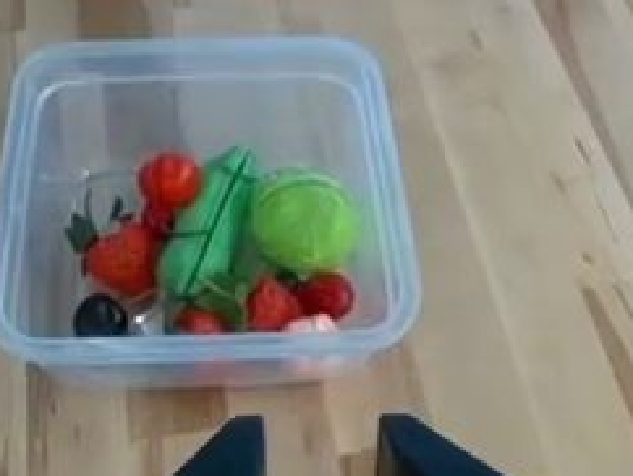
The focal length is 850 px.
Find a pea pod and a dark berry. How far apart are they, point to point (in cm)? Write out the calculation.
Pea pod: pixel (197, 260), depth ≈ 37.8 cm
Dark berry: pixel (98, 317), depth ≈ 38.1 cm
Difference across the image ≈ 5.2 cm
Depth difference = 38.1 - 37.8 = 0.3 cm
Distance = √(difference across the image² + depth difference²) = √(5.2² + 0.3²) = 5.2 cm
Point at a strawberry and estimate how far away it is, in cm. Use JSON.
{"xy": [273, 304], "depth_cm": 37.1}
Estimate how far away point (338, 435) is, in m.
0.370
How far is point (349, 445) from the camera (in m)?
0.367
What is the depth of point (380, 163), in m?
0.376
